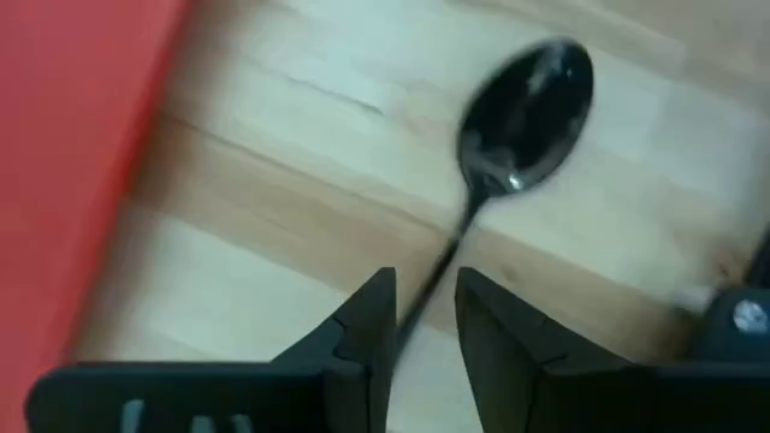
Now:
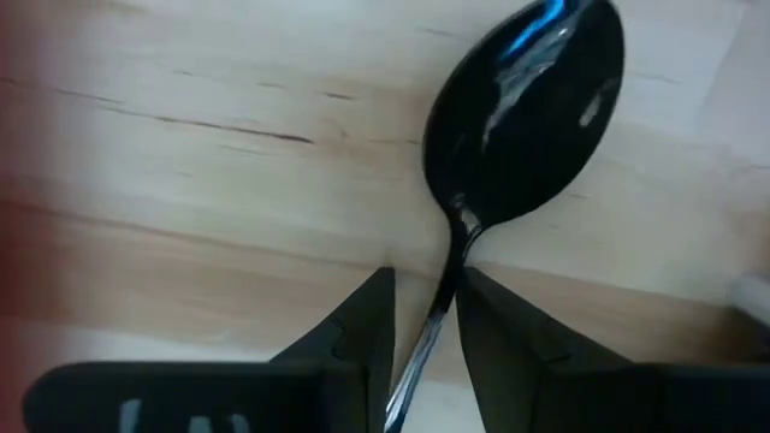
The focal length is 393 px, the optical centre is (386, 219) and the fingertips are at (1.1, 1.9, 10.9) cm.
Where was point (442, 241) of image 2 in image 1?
[459, 203]
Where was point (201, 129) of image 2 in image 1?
[312, 90]
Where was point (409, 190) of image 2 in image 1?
[444, 159]
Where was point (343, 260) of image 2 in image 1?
[385, 203]
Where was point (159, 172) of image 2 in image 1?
[274, 114]
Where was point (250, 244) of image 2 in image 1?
[322, 178]
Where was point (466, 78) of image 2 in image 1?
[489, 94]
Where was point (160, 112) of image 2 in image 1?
[290, 75]
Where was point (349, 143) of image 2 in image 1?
[409, 119]
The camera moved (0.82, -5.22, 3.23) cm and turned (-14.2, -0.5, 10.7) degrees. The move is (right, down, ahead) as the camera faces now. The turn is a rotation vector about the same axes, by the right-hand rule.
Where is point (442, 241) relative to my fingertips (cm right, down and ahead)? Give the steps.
In image 1: (459, 203)
Lens distortion: small
Without the rotation = (459, 203) rotated by (14.2, 0.5, -10.7) degrees = (452, 88)
Parallax in y = 88 - 241 = -153 px
Pixels from centre = 88 - 219 = -131 px
Depth = (focal length × move down - pixels from centre × move ahead) / parallax = (393 × (-5.22) - (-131) × 3.23) / (-153) = (-2051.46 - (-423.13)) / (-153) = -1628.33 / (-153) = 10.6 cm
Right of the camera = (x - centre x) × depth / focal length = (442 - 386) × 10.6 / 393 = 1.5 cm
Down from the camera = (y - centre y) × depth / focal length = (241 - 219) × 10.6 / 393 = 0.6 cm
From the fingertips = (right, down, depth) - fingertips = (1.5, 0.6, 10.6) - (1.1, 1.9, 10.9) = (0.4, -1.3, -0.3) cm
Would closing now pinch that exact spot? maybe
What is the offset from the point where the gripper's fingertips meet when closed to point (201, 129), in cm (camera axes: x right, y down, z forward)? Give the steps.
In image 1: (312, 90)
Lens distortion: small
Without the rotation = (312, 90) rotated by (14.2, 0.5, -10.7) degrees = (272, -10)
Parallax in y = -10 - 129 = -139 px
Pixels from centre = -10 - 219 = -229 px
Depth = (focal length × move down - pixels from centre × move ahead) / parallax = (393 × (-5.22) - (-229) × 3.23) / (-139) = (-2051.46 - (-739.67)) / (-139) = -1311.79 / (-139) = 9.4 cm
Right of the camera = (x - centre x) × depth / focal length = (201 - 386) × 9.4 / 393 = -4.4 cm
Down from the camera = (y - centre y) × depth / focal length = (129 - 219) × 9.4 / 393 = -2.2 cm
From the fingertips = (right, down, depth) - fingertips = (-4.4, -2.2, 9.4) - (1.1, 1.9, 10.9) = (-5.5, -4.1, -1.5) cm
Would closing now pinch that exact spot? no
